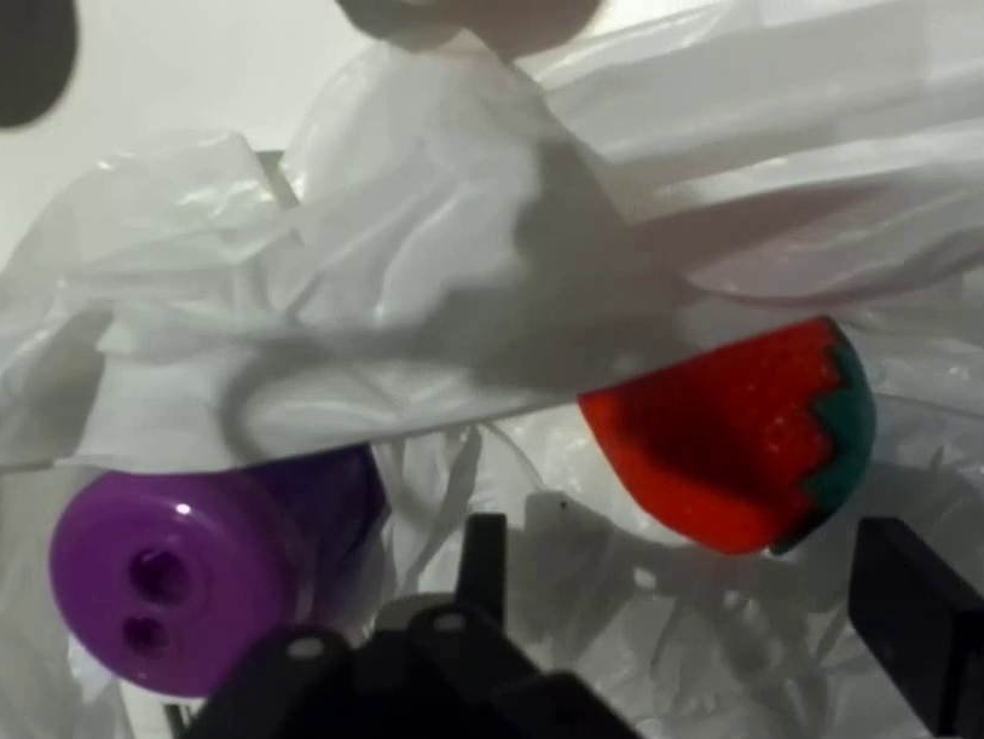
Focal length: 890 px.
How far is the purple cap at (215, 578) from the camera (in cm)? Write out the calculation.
True span ≈ 5.5 cm
Edges: (56, 595), (359, 563)
Span in the image = √((359 - 56)² + (595 - 563)²) = 305 px
Distance from the camera = focal length · true span / span in the image = 890 · 5.5 / 305 = 16.0 cm
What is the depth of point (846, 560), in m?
0.182
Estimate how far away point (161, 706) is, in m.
0.180
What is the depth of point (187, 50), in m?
0.178
